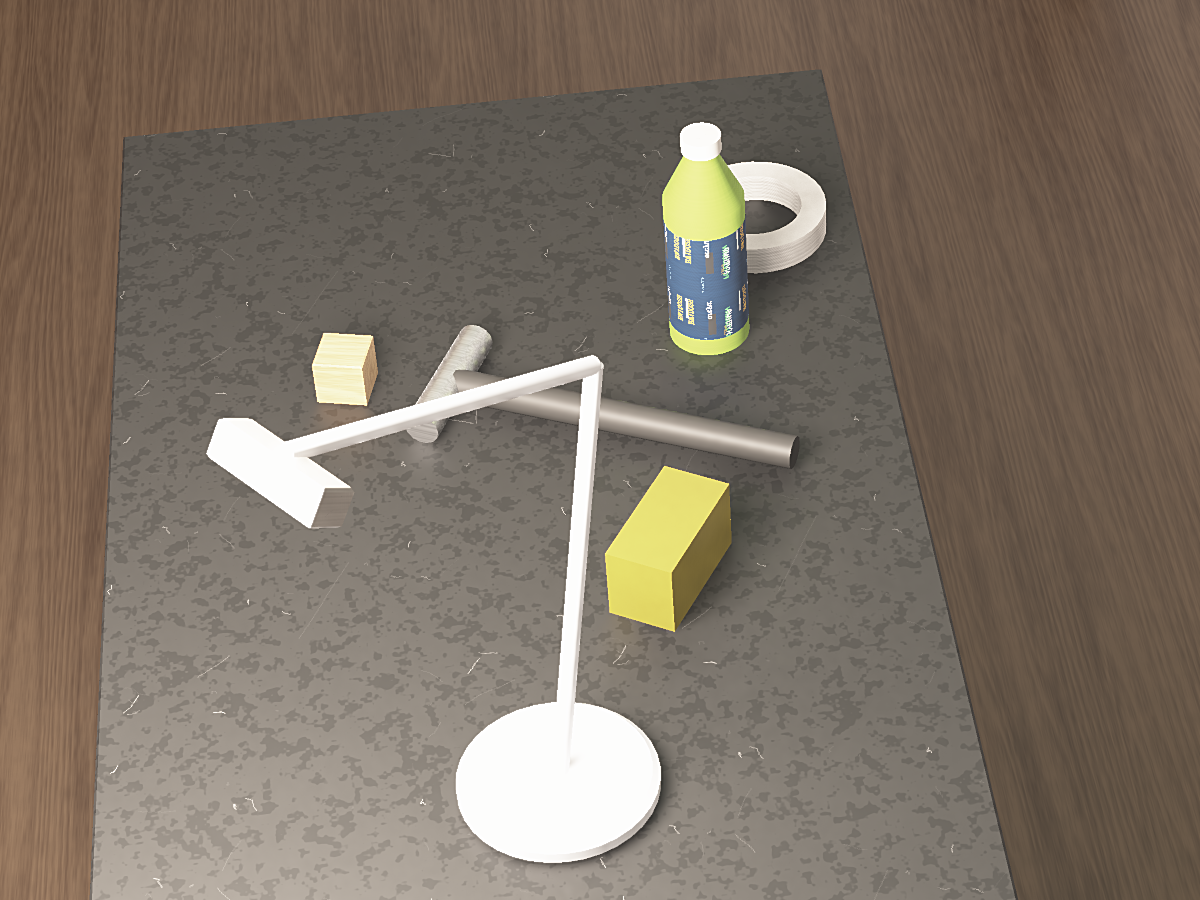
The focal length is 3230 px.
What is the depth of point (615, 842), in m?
2.104
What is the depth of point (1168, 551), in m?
3.155
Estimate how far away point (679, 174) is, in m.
2.395
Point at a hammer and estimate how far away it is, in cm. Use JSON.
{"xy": [612, 411], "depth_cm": 240.1}
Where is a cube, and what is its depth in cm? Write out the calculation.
Pixel: (345, 369)
Edge pixels: (342, 403), (347, 334)
Span in the image = sqrt((347 - 342)**2 + (403 - 334)**2) = 69 px
Physical span ~ 5.3 cm
Depth = focal length * physical span / span in the image = 3230 * 5.3 / 69 = 248.1 cm
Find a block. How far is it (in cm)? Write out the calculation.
Pixel: (668, 548)
Edge pixels: (624, 616), (712, 479)
Span in the image = sqrt((712 - 624)**2 + (616 - 479)**2) = 163 px
Physical span ~ 11.6 cm
Depth = focal length * physical span / span in the image = 3230 * 11.6 / 163 = 229.9 cm
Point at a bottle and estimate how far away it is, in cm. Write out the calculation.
Pixel: (705, 247)
Edge pixels: (665, 240), (745, 237)
Span in the image = sqrt((745 - 665)**2 + (240 - 237)**2) = 80 px
Physical span ~ 6.0 cm
Depth = focal length * physical span / span in the image = 3230 * 6.0 / 80 = 242.2 cm
